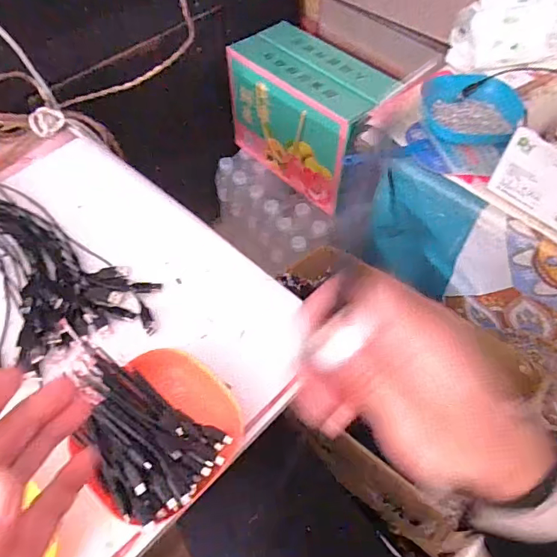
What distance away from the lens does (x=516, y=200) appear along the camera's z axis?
0.56 meters

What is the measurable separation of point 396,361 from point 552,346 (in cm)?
54.6

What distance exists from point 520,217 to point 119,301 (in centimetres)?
48.3

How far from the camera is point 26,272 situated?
1.755ft

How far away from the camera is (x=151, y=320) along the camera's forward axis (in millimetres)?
500

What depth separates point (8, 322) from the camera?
0.50 metres

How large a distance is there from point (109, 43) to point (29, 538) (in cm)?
71.3

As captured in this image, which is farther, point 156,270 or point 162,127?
point 162,127

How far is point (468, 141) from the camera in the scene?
626 millimetres

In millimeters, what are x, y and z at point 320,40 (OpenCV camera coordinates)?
(83, -470, 899)

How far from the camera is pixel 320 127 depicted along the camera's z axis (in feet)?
2.70

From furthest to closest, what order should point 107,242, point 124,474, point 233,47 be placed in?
point 233,47, point 107,242, point 124,474

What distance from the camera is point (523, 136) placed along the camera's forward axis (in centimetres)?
50.4

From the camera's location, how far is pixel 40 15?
0.63m

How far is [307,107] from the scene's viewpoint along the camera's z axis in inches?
32.40

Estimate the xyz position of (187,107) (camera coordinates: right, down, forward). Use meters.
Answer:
(-0.186, -0.351, 0.934)

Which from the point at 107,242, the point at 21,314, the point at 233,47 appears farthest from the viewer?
the point at 233,47

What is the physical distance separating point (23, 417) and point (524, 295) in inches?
22.92

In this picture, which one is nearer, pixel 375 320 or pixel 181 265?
pixel 375 320

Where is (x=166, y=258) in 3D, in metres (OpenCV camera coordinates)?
(-0.134, -0.023, 0.547)

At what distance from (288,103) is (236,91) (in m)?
0.15

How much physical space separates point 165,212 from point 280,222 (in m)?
0.40
